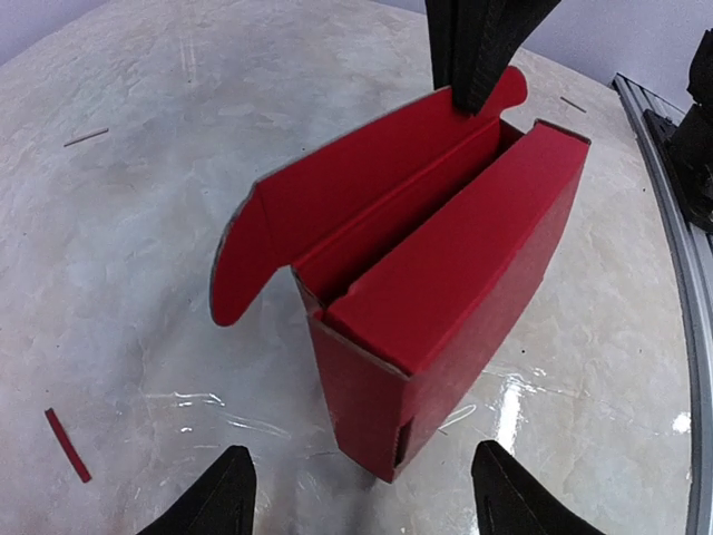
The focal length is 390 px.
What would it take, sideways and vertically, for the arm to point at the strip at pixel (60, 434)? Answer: 0.123 metres left and 0.026 metres down
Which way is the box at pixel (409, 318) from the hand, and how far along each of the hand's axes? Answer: 0.009 metres right, 0.044 metres up and 0.004 metres forward
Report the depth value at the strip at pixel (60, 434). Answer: ~0.119 metres
